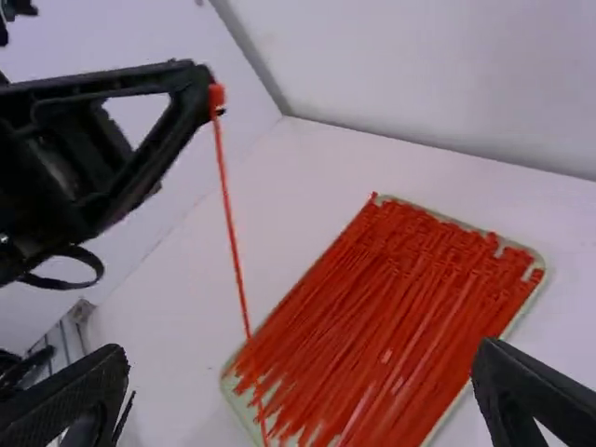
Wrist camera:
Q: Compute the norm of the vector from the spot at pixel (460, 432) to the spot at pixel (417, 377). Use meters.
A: Straight line: 0.061 m.
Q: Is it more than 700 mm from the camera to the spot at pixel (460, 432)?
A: No.
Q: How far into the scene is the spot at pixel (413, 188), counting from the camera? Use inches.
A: Around 22.3 in.
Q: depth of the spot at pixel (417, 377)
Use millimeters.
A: Around 386 mm.
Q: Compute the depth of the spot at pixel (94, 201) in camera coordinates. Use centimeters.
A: Close to 14.5 cm.
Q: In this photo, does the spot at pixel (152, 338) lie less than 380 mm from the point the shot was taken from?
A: No.
